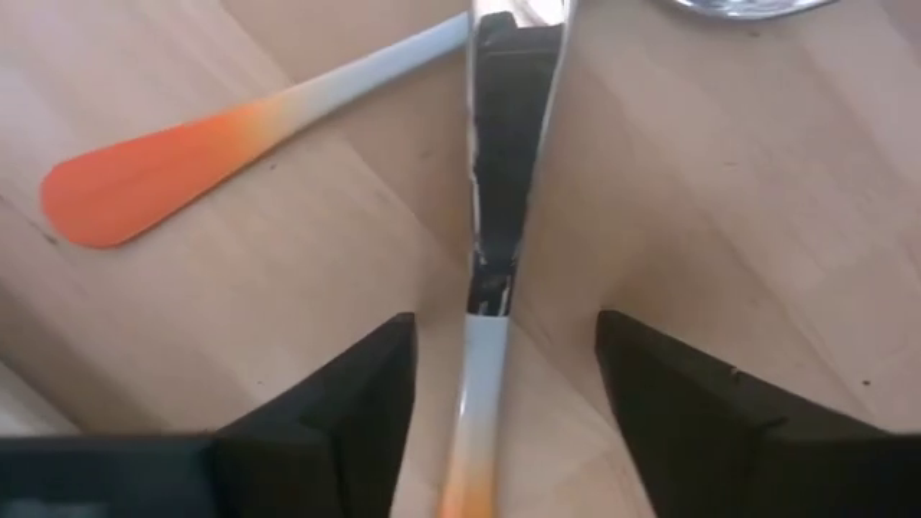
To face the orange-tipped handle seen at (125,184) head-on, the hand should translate 0.08 m to the left and 0.03 m up.
